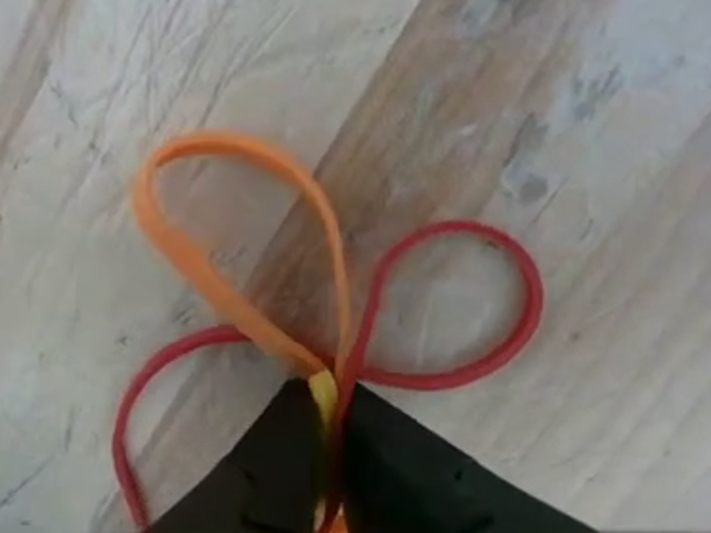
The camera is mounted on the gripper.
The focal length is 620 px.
Question: Can you tell if pixel [560, 417] is more than 5.9 centimeters away from the camera? Return a boolean.
Answer: True

Question: From the camera, how far is pixel [656, 12]? Reply in plain English.
Answer: Estimated at 9.8 centimeters.

Question: Between pixel [624, 155] and pixel [446, 423], how far is it? Reply in plain English.
Answer: About 5.3 centimeters, straight-line.

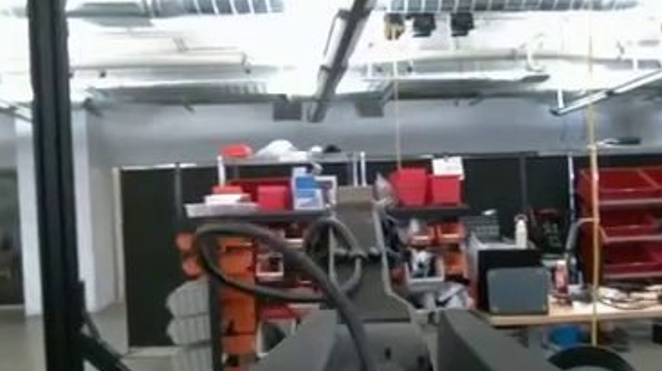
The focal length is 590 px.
Question: Can you tell if pixel [567, 42] is more than 280 centimeters away from the camera? Return a boolean.
Answer: True

Question: From the camera, how far is pixel [543, 94]? Reply in plain English.
Answer: Estimated at 523.7 centimeters.

Question: Between pixel [531, 276] and pixel [284, 89], how far is it? Reply in plain English.
Answer: About 301.0 centimeters, straight-line.

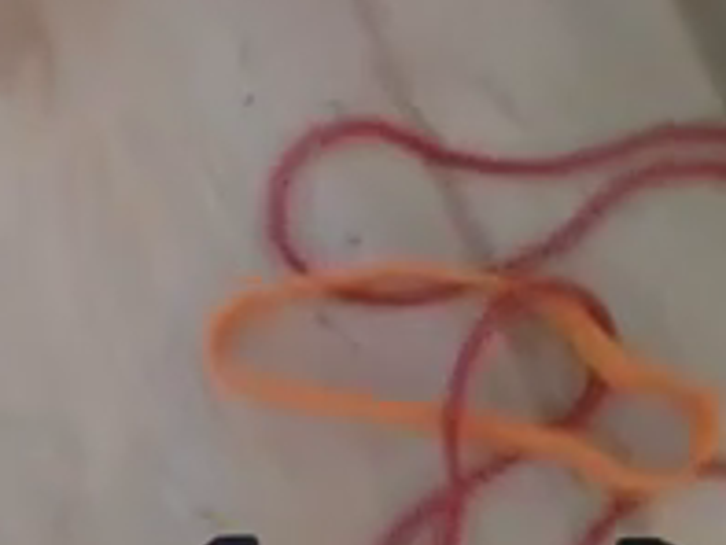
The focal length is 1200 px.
Question: Can you tell if pixel [683, 208] is more than 10 centimeters away from the camera? Return a boolean.
Answer: True

Question: From the camera, how far is pixel [130, 115]? Reply in plain English.
Answer: Estimated at 18.8 centimeters.

Question: Between pixel [226, 219] and pixel [414, 197], how far is it? Reply in plain English.
Answer: About 2.9 centimeters, straight-line.

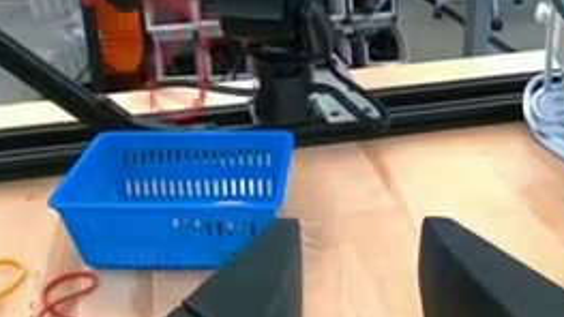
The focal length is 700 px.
Question: Can you tell if pixel [562, 155] is more than 100 centimeters away from the camera? Return a boolean.
Answer: False

Question: From the camera, how far is pixel [552, 298]? Reply in plain English.
Answer: Estimated at 7.6 centimeters.

Question: Between pixel [505, 127] and pixel [479, 35], how far is it? Reply in plain English.
Answer: About 221.2 centimeters, straight-line.

